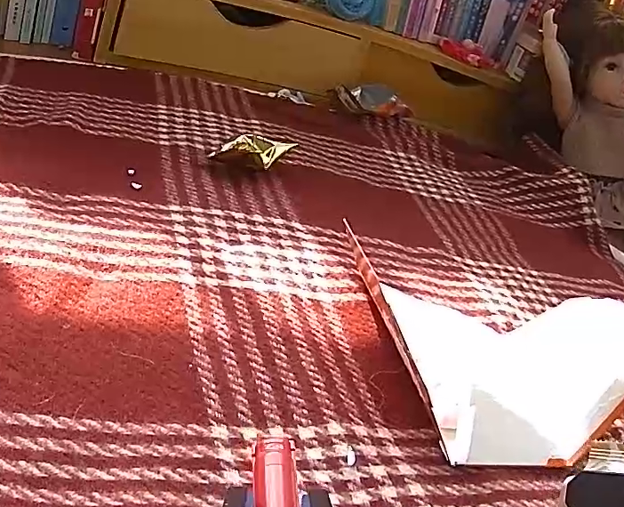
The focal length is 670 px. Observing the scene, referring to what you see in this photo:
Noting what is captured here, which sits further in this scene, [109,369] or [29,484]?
[109,369]

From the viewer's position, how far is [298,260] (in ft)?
1.27

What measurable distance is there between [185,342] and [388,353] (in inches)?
4.33

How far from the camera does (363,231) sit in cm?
45.3

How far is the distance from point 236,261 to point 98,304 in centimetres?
8.9

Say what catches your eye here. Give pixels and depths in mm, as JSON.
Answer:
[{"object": "gold foil wrapper", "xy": [251, 149], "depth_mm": 454}, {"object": "doll", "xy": [611, 104], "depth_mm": 641}]

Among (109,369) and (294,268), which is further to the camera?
(294,268)

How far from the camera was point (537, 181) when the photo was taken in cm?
63.1

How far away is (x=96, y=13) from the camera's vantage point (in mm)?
564

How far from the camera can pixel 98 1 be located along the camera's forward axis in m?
0.56

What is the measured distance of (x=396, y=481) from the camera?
0.27m

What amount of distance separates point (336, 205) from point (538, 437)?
219mm

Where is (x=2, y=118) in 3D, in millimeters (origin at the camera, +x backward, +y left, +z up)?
(-420, 212, 99)

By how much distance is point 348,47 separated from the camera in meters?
0.65

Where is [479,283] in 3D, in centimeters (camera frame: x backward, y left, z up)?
(-44.8, -11.5, -1.9)

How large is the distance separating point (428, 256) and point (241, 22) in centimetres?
30.6

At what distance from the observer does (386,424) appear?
0.982 ft

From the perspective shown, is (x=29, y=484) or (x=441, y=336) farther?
(x=441, y=336)
